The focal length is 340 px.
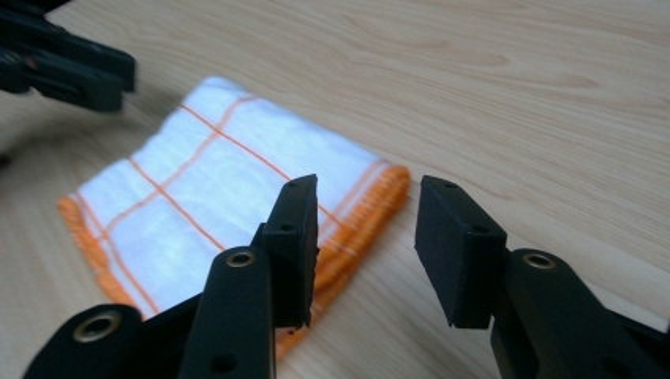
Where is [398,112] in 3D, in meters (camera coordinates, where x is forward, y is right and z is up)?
(0.206, 0.039, 0.046)

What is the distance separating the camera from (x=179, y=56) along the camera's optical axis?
30.2cm

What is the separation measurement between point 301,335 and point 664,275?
0.14 m

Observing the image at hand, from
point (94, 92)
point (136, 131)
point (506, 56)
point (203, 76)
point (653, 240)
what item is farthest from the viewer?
point (203, 76)

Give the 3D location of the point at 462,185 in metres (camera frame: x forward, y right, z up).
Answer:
(0.167, 0.062, 0.002)

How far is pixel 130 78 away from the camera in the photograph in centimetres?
21.5

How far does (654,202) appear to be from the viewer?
144 mm

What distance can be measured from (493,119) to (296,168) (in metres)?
0.11

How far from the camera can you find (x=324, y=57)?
0.837ft

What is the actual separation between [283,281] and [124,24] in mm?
419

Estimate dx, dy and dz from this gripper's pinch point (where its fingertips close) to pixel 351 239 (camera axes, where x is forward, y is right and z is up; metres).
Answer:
(0.037, -0.001, -0.015)

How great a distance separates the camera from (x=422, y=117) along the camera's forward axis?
0.654ft

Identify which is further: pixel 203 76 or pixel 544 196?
pixel 203 76

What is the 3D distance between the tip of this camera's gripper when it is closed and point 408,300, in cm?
5.3

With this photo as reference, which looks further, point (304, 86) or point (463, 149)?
point (304, 86)

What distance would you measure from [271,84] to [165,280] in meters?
0.15

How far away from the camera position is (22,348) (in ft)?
0.53

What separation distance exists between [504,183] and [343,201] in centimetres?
7.8

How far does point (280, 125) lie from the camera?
0.590 feet

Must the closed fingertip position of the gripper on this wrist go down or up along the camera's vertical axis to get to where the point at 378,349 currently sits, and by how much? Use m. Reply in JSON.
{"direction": "down", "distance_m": 0.055}

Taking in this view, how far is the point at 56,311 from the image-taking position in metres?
0.17

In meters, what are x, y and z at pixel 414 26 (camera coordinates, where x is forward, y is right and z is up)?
(0.257, 0.060, 0.123)

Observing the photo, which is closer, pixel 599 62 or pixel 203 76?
pixel 599 62

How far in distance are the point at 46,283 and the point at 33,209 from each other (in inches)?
2.63

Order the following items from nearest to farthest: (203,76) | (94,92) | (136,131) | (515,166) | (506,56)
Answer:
(515,166) → (94,92) → (506,56) → (136,131) → (203,76)

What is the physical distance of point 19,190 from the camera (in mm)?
235

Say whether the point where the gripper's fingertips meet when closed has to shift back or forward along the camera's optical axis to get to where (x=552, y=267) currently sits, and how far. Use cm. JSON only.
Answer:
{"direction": "back", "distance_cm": 4.8}
